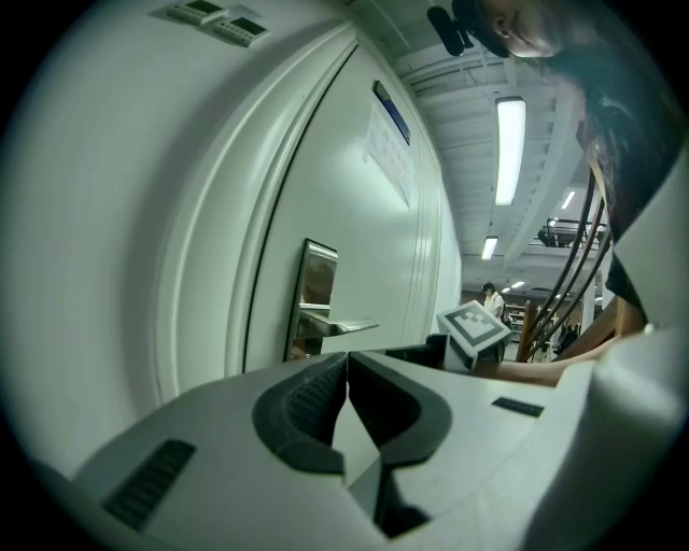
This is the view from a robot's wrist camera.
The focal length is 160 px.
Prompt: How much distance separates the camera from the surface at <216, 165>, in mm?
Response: Approximately 126 mm

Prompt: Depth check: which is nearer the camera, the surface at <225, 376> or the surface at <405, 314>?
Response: The surface at <225, 376>

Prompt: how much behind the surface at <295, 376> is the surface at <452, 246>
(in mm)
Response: Approximately 1715 mm

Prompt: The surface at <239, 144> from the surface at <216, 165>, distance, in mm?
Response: Approximately 41 mm

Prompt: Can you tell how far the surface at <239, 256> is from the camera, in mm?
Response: Approximately 175 mm

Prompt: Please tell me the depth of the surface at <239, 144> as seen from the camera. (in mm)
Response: Approximately 140 mm

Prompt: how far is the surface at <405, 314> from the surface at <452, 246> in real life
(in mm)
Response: Approximately 1680 mm

